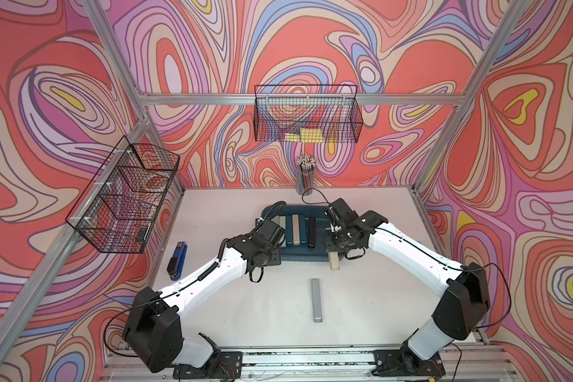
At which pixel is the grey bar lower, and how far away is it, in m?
(317, 306), 0.843 m
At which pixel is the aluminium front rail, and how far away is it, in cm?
(269, 376), 73.9 cm
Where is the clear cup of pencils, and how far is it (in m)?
(306, 173), 1.093 m
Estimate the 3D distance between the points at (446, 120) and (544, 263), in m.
0.612
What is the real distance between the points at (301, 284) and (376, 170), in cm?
66.2
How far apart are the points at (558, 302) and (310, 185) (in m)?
0.861
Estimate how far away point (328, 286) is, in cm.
90.3
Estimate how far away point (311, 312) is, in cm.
83.9
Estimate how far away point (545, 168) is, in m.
0.642
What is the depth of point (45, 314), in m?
0.576
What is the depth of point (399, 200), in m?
1.185
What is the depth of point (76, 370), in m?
0.649
